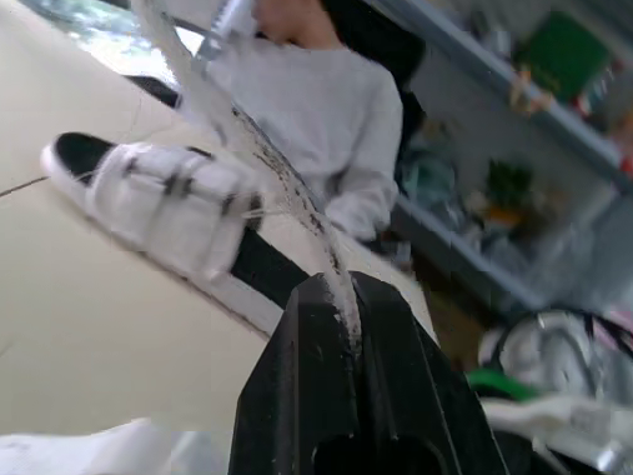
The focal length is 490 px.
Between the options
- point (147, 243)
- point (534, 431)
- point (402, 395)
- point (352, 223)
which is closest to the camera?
point (402, 395)

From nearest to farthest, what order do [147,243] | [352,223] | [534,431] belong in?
1. [534,431]
2. [147,243]
3. [352,223]

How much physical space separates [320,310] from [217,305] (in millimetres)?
259

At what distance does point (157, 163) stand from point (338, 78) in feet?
2.532

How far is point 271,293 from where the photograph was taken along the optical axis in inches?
14.04

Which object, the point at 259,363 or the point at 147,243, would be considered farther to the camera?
the point at 147,243

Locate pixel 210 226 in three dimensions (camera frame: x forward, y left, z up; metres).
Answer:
(0.341, 0.074, 0.007)

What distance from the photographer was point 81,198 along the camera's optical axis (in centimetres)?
31.5

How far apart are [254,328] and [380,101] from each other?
78.9 cm

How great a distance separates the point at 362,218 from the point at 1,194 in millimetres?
649

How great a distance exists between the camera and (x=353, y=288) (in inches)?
3.16

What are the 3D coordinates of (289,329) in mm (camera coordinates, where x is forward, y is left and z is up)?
(72, 4, -13)

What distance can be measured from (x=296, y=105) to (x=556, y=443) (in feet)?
3.004

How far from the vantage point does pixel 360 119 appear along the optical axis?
3.379ft

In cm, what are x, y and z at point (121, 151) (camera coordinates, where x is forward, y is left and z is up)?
(32.4, 13.0, 5.7)

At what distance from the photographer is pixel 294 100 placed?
40.27 inches

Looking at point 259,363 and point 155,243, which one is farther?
point 155,243

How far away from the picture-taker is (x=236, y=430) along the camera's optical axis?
0.060 m

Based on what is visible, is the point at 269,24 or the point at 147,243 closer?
the point at 147,243

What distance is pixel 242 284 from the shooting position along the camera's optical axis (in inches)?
13.51

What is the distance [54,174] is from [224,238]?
0.382 ft

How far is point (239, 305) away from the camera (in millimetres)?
346

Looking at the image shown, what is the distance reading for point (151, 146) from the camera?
32.7 cm
